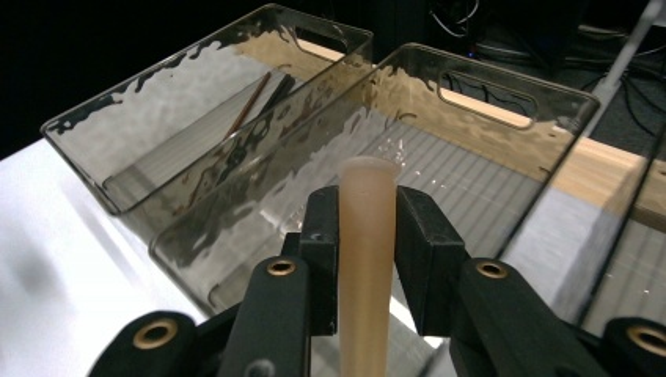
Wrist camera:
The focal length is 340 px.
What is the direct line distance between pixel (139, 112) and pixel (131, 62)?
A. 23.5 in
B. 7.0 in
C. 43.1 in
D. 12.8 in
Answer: A. 23.5 in
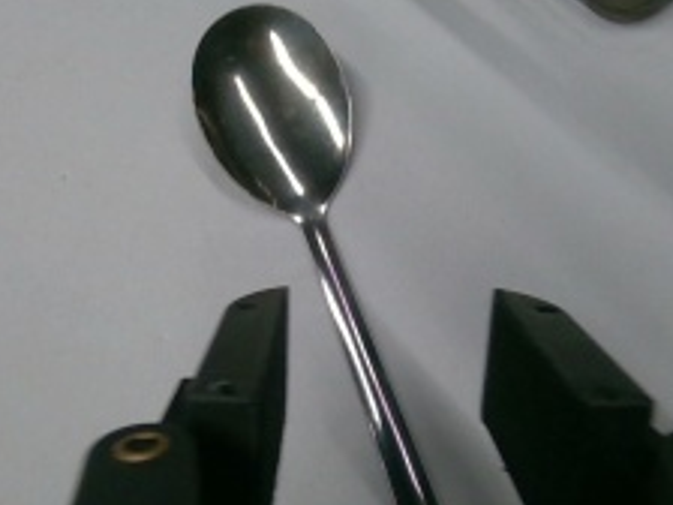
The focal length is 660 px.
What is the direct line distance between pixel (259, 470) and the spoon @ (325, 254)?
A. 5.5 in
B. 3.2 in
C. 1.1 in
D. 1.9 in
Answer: B. 3.2 in
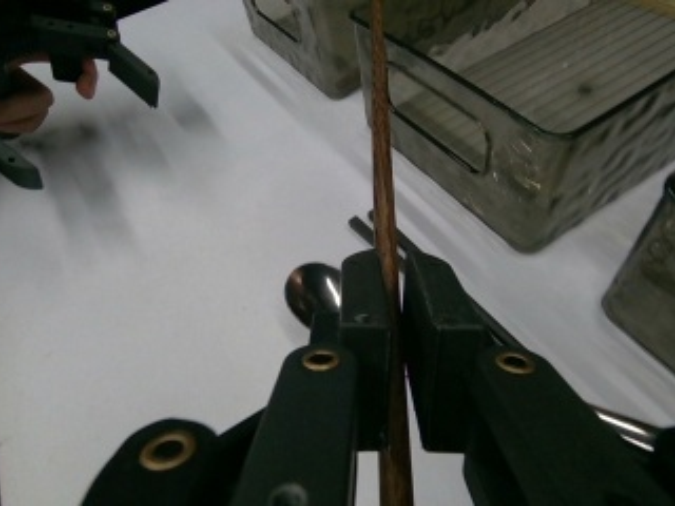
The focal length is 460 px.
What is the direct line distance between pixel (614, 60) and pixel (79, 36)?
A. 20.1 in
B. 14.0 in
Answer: B. 14.0 in
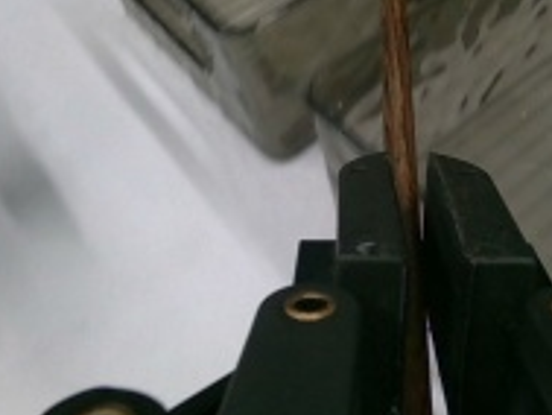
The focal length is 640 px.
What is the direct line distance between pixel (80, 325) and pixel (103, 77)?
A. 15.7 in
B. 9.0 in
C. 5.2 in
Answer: C. 5.2 in
